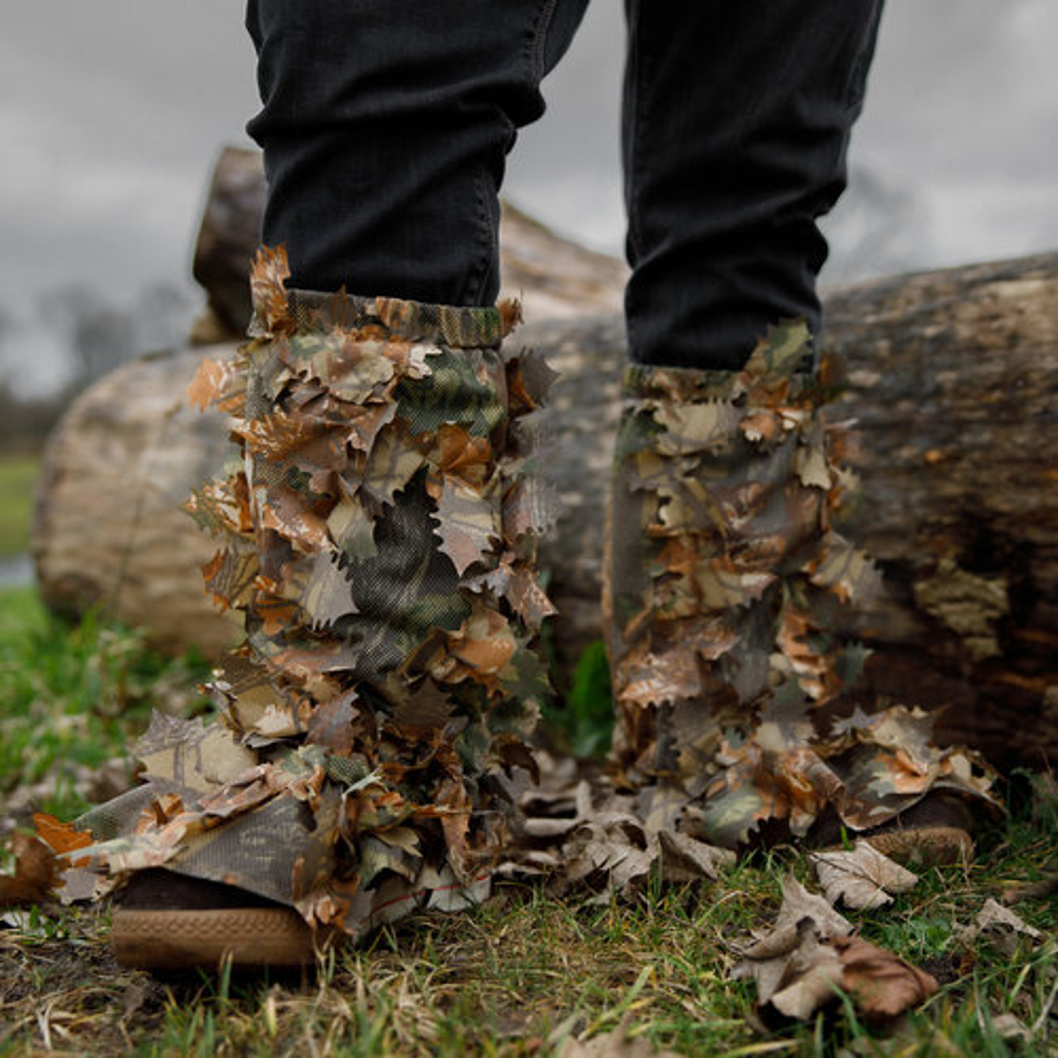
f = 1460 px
Do you know how wide the dry brown leaf located at x=796, y=953 is?
a. 13cm
b. 8cm
b
How long is the artificial leaf located at x=191, y=752 from one end to the other?
a. 8cm
b. 4cm
c. 1cm
d. 2cm
a
